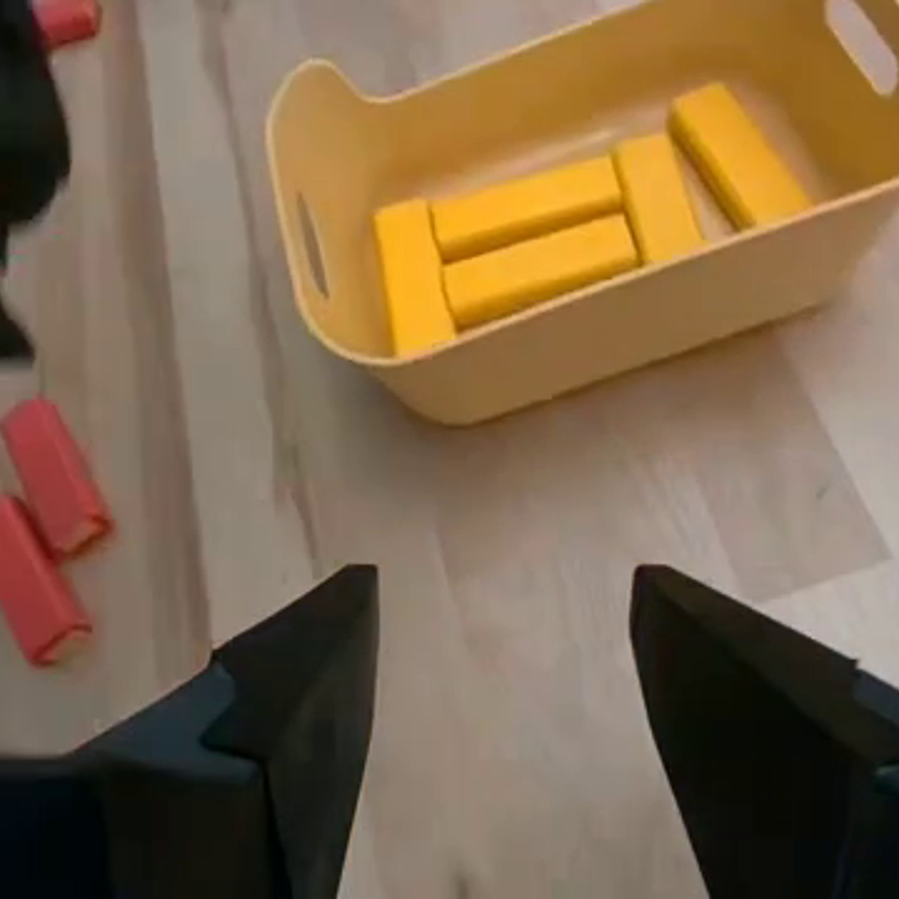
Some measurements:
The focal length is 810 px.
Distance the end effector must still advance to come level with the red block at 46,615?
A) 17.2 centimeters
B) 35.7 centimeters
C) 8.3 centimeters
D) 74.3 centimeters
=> A)
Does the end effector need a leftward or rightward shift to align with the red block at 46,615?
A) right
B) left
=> B)
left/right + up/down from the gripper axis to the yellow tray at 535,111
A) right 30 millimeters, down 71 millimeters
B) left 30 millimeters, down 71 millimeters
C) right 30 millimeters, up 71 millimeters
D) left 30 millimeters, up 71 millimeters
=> C)
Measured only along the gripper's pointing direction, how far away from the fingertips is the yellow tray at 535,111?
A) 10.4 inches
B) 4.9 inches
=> A)
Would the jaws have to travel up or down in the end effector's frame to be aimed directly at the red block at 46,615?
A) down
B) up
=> A)
